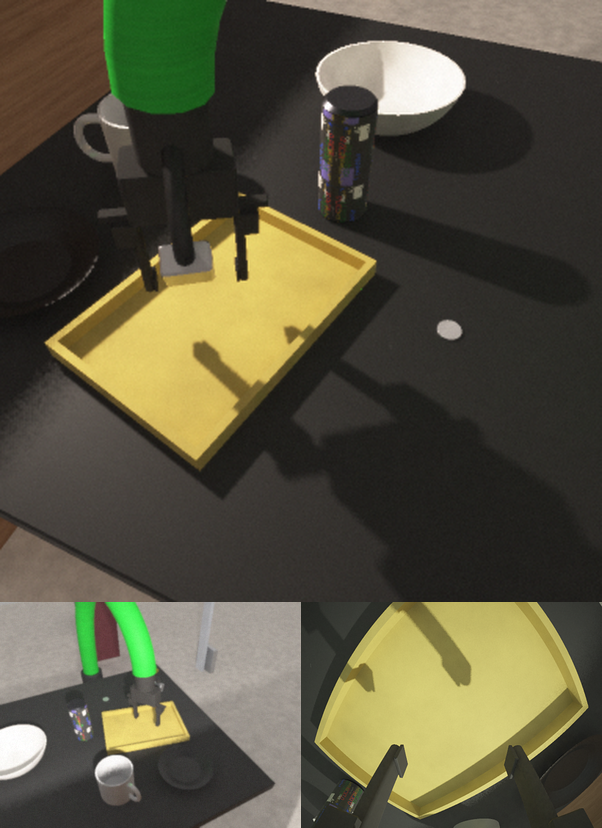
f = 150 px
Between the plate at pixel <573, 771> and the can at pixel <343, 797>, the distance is 33.4 cm.
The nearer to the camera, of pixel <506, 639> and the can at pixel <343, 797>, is pixel <506, 639>.
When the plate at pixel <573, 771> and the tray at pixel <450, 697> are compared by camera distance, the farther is the plate.
